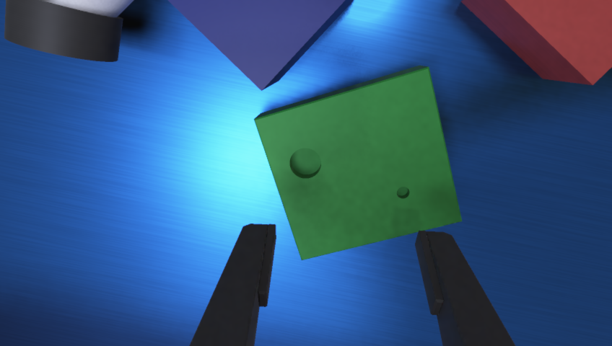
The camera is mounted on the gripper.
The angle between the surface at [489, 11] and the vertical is 0 deg.
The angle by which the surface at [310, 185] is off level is 0 deg.
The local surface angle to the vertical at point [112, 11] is 4 deg.
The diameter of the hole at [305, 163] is 1 cm.
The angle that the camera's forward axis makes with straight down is 17 deg.
